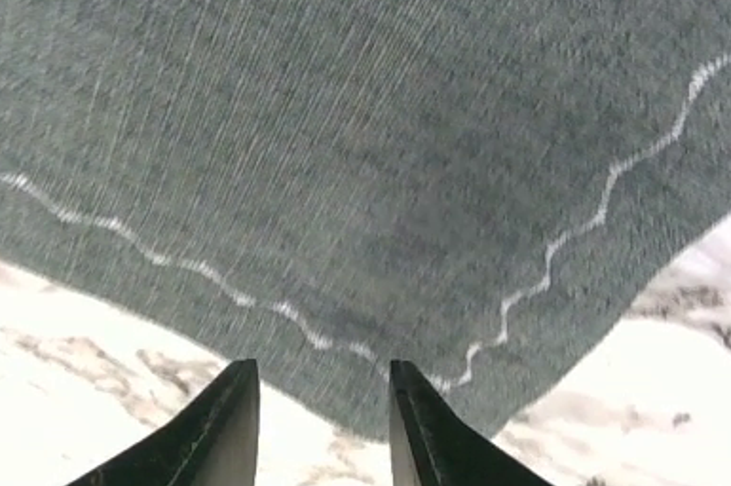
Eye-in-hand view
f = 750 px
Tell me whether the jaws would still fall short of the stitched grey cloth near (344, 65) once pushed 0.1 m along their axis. nope
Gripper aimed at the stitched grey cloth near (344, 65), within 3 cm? nope
